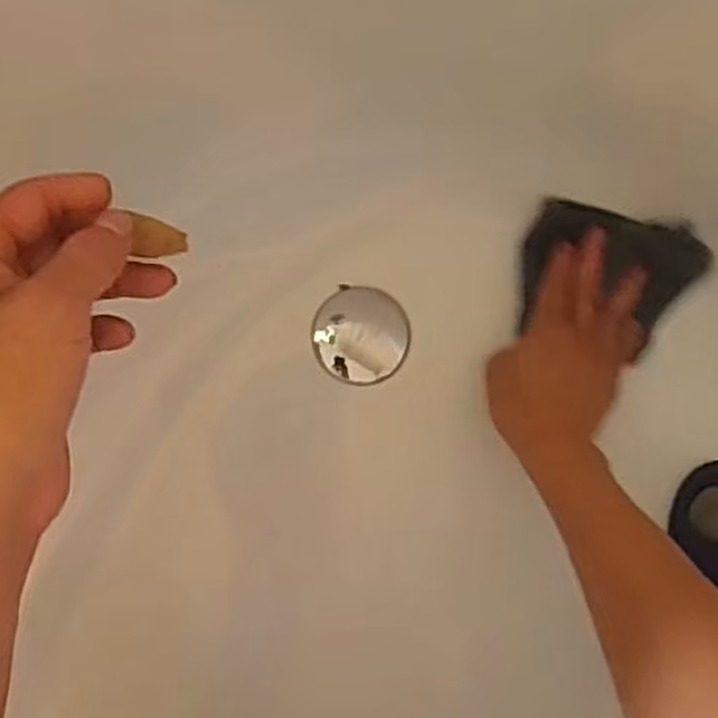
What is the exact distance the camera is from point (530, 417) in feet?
1.75

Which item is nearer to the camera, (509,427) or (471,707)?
(509,427)

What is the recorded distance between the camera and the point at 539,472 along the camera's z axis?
20.81 inches

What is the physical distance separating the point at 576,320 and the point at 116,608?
0.39 metres

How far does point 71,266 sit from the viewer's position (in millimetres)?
290

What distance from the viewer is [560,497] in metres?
0.51

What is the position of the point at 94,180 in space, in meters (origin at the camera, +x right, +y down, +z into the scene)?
(-0.102, -0.068, 0.328)

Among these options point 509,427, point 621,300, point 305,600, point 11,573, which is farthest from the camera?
point 305,600

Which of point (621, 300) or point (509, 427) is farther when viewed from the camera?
point (621, 300)

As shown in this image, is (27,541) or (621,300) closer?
(27,541)

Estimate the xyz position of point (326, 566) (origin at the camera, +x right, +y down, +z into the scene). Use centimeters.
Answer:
(-2.7, 17.0, 68.3)

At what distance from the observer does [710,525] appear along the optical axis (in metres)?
0.60

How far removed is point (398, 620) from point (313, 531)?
0.10 metres

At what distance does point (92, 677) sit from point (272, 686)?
14.0 cm

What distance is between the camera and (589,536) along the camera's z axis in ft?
1.56

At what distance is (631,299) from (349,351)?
0.21 meters

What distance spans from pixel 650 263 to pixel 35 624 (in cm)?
50.1

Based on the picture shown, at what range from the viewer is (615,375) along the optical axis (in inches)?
23.63

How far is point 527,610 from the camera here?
2.247 feet

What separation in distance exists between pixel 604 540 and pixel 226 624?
0.32 metres

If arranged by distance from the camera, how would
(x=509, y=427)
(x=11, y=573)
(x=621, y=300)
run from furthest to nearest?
1. (x=621, y=300)
2. (x=509, y=427)
3. (x=11, y=573)

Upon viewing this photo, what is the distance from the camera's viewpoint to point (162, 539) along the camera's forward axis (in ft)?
2.08

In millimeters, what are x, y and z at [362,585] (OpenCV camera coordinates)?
(3, 186, 688)
